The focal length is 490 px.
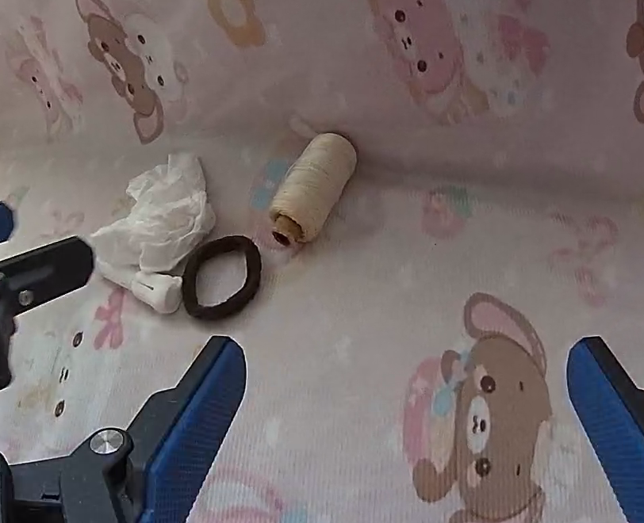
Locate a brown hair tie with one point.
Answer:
(221, 283)

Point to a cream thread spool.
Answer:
(312, 184)

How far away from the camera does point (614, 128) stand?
0.543 ft

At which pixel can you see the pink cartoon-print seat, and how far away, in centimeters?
(565, 278), 17.5 centimeters

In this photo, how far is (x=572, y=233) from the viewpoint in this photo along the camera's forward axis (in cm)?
18.4

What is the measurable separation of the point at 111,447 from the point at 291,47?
0.162 m

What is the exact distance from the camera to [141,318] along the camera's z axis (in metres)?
0.204

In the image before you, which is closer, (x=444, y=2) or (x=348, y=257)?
(x=444, y=2)

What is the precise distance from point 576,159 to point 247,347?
6.05 inches

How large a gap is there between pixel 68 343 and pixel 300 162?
0.450ft

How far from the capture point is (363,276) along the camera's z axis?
195 millimetres

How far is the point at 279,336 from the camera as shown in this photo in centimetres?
18.7

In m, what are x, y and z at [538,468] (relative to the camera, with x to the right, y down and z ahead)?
(0.068, 0.071, 0.140)

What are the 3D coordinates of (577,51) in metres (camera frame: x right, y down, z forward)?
(0.090, -0.075, 0.145)

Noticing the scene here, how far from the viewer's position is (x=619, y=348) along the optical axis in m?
0.154

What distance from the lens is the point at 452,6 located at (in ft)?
0.471

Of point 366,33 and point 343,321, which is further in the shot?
point 343,321

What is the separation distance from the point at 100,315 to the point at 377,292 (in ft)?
0.415

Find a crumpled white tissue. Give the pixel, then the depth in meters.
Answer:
(163, 215), 0.207 meters

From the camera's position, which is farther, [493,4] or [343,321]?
[343,321]

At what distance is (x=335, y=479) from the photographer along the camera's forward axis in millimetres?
153
